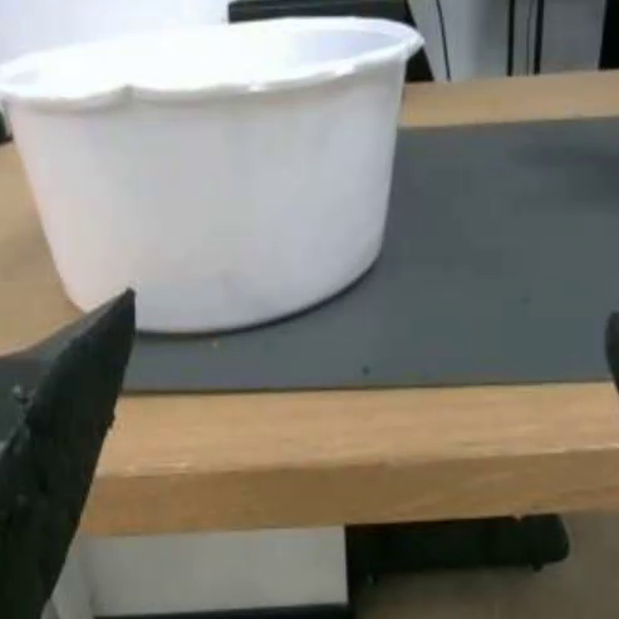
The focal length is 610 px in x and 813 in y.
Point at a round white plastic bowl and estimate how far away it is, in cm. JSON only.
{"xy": [210, 162], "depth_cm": 25.9}
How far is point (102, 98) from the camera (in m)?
0.246
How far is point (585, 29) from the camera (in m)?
2.778
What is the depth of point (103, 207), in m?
0.273
